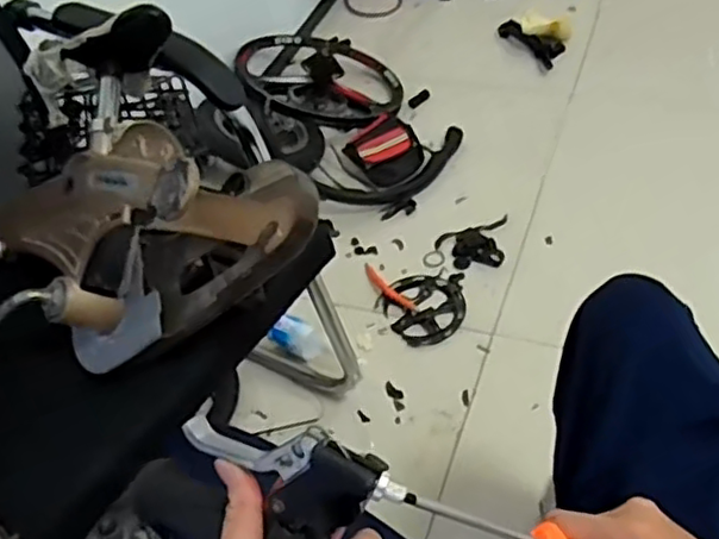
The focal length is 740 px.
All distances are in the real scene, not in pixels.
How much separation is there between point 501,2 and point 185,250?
166.0 centimetres

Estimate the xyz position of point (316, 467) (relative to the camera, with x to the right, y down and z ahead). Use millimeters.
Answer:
(-20, 95, 348)

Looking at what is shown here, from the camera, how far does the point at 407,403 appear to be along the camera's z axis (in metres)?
1.27

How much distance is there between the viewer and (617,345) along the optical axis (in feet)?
2.14

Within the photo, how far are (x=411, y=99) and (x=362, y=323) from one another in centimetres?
71.7

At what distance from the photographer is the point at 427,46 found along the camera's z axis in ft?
6.89

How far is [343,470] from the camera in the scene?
1.115ft

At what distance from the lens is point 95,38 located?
850 millimetres

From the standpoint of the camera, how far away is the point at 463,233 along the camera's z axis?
153.0 centimetres

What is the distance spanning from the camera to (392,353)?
52.98 inches

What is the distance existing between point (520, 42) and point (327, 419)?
121.9cm

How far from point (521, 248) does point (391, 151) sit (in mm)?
390

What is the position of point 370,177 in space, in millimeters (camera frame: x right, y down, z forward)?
(29, -201, 1683)

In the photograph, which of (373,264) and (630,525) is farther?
(373,264)

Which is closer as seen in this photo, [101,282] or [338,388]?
[101,282]

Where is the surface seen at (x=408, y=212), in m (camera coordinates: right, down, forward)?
(0.110, -0.120, 1.609)

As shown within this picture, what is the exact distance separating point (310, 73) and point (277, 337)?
809 mm

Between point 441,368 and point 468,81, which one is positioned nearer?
point 441,368

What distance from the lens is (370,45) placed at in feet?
7.08

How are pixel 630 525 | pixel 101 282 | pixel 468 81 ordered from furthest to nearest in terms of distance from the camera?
pixel 468 81 → pixel 101 282 → pixel 630 525

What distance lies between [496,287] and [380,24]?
1.08 metres

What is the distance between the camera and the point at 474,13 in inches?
85.17

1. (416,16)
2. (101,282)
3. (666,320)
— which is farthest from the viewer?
(416,16)
